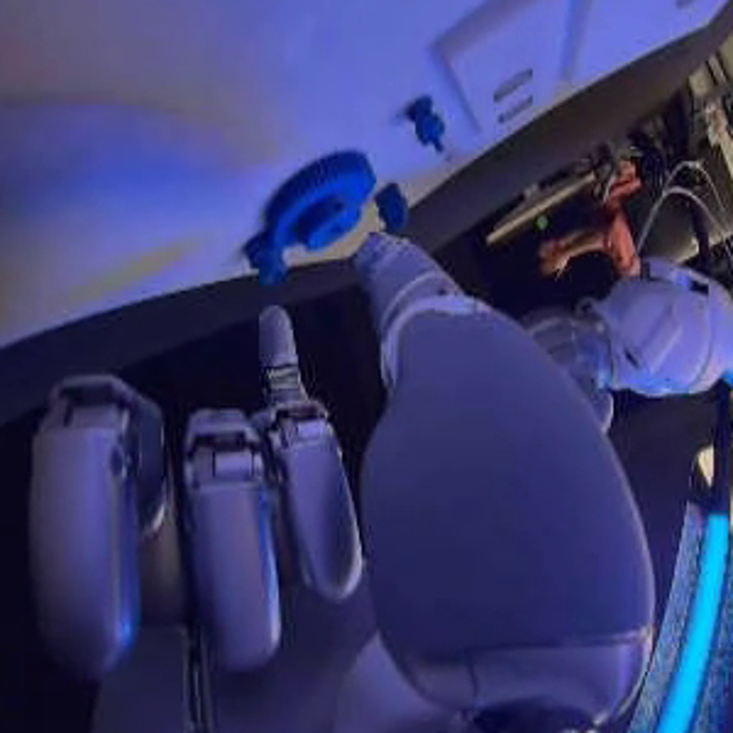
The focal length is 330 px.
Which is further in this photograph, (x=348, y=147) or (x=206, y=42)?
(x=348, y=147)

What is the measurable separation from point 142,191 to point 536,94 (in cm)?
20.6

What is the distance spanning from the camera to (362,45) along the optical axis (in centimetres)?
8.6

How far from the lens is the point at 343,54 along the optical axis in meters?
0.09

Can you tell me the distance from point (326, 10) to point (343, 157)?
0.248 feet

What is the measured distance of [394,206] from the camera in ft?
0.71

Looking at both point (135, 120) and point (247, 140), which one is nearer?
point (135, 120)

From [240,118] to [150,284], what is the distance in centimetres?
9.3

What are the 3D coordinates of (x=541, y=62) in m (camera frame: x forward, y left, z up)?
(0.124, -0.086, 0.122)

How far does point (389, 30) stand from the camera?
85 millimetres

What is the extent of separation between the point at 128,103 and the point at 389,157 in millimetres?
144

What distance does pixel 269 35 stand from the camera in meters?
0.07

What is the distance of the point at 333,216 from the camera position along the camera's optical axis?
0.515 feet

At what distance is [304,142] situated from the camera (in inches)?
4.81

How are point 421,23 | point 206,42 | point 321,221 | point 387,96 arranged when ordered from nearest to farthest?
point 206,42 → point 421,23 → point 387,96 → point 321,221

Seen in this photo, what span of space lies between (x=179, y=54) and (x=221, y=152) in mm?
42

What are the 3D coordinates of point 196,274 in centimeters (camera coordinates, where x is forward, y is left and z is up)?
(16.9, 9.5, 4.2)

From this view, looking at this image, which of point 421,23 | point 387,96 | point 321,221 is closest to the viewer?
point 421,23

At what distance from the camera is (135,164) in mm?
77

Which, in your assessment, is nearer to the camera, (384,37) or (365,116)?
(384,37)

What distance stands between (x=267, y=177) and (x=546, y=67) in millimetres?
148

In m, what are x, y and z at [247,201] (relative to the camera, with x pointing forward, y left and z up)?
(0.137, 0.054, 0.060)

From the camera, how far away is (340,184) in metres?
0.14
